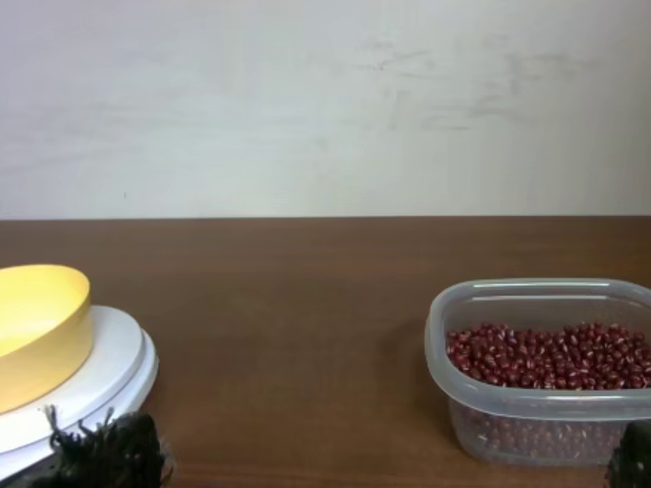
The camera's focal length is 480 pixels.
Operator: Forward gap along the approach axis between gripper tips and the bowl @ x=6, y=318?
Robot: approx. 0.223 meters
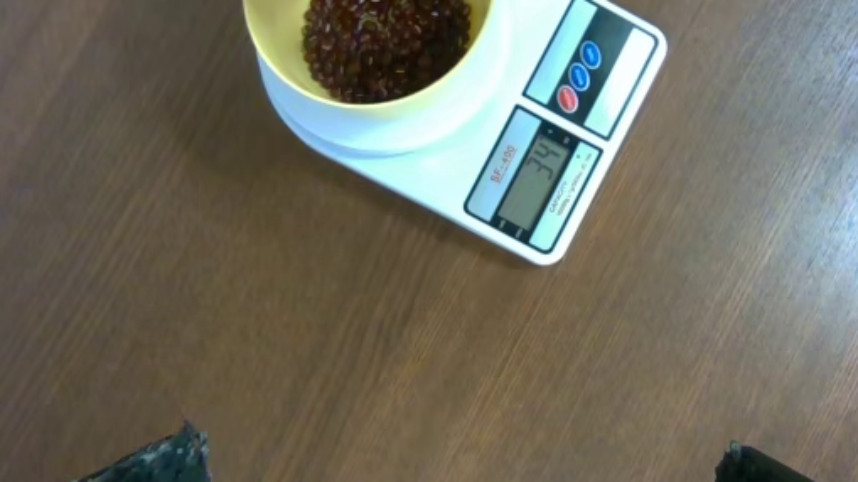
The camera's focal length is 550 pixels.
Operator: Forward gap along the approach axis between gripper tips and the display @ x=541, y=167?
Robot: approx. 0.232 meters
